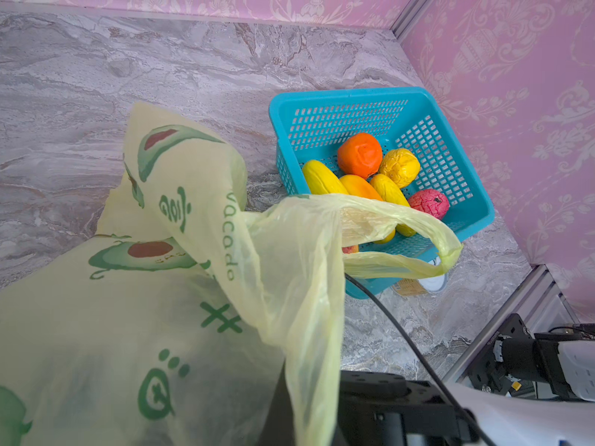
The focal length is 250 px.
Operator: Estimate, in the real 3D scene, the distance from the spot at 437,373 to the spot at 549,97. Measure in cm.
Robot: Somewhere around 60.1cm.
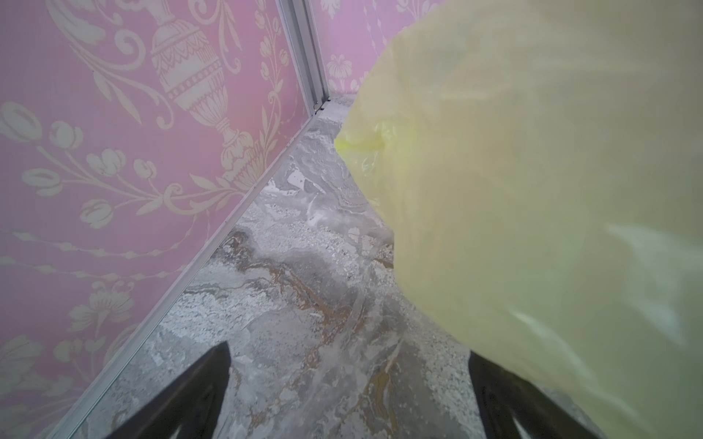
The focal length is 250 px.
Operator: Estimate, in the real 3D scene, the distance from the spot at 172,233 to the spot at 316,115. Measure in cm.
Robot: Somewhere around 26.8cm.
